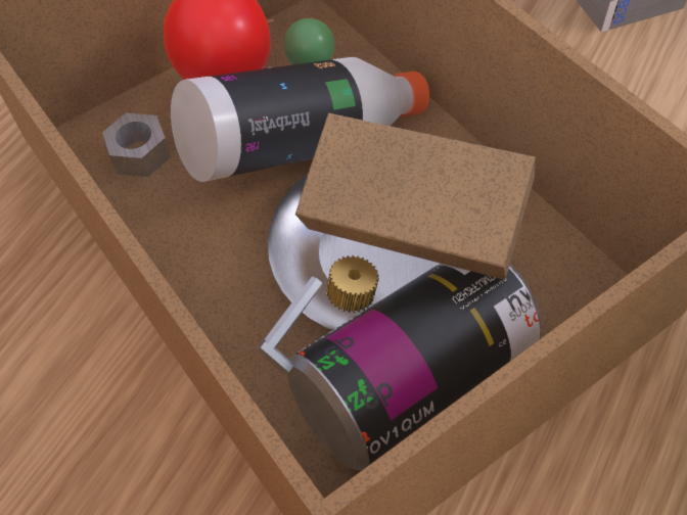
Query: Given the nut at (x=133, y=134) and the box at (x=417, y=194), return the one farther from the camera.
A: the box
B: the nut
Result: B
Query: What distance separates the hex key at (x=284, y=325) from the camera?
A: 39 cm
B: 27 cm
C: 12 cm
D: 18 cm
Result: A
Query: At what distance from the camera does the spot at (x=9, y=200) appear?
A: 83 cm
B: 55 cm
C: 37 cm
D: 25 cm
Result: B
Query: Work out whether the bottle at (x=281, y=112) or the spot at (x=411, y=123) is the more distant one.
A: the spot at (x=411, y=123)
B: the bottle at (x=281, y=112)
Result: A
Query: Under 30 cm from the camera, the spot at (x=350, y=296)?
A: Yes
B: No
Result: B
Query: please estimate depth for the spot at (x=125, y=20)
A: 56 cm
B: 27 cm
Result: A
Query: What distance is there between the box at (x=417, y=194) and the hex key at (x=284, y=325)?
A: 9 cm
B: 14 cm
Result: A
